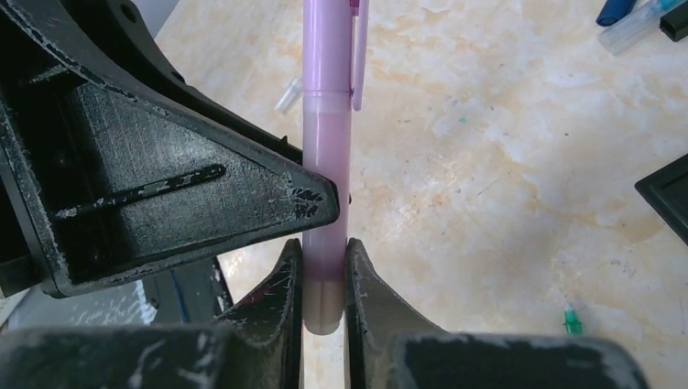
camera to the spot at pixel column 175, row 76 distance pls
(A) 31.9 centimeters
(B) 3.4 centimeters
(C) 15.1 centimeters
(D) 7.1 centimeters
C
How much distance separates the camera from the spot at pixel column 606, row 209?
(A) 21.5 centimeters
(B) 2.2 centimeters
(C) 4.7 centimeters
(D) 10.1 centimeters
A
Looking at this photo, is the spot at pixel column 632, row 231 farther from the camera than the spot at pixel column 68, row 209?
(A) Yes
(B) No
A
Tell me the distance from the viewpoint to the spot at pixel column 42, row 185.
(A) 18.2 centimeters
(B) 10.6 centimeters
B
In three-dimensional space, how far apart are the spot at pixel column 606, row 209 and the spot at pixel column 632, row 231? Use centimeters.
1.6 centimeters
